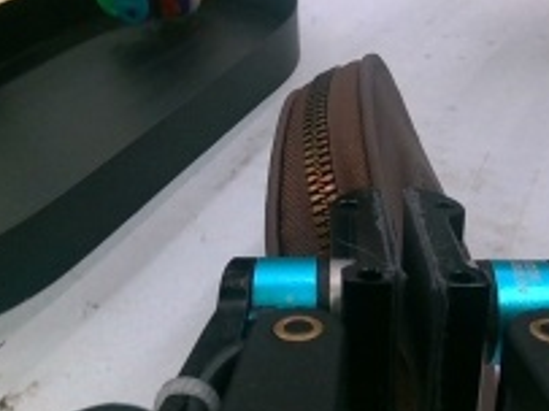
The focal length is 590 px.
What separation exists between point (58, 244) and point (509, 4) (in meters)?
0.32

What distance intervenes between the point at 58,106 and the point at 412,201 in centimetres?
25.3

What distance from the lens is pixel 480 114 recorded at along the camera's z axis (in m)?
0.28

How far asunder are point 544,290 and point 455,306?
1.5cm

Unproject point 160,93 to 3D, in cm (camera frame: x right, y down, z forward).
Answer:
(-5.8, -5.8, 31.7)

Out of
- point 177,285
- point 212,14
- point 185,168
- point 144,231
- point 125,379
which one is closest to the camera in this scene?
point 125,379

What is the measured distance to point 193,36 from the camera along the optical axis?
365 millimetres

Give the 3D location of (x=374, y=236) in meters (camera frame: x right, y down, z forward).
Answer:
(0.016, 0.005, 0.095)

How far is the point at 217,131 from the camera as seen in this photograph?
27.8cm

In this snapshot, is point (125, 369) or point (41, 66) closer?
point (125, 369)

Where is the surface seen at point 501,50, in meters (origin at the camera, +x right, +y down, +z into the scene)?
(0.132, -0.090, 0.331)

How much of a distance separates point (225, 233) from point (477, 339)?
0.16 m

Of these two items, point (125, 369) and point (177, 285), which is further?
point (177, 285)

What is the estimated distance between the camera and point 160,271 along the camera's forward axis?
0.22m

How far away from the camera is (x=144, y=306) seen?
208mm

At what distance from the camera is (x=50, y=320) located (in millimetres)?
208

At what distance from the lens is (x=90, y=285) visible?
8.59 inches

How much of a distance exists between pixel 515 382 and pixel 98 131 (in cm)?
25.8

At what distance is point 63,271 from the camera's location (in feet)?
0.73

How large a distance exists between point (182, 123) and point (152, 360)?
0.11 m

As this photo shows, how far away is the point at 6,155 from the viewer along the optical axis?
0.28m

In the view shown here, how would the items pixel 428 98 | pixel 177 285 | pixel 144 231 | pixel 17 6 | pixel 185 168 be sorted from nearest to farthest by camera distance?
pixel 177 285 < pixel 144 231 < pixel 185 168 < pixel 428 98 < pixel 17 6

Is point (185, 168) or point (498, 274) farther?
point (185, 168)
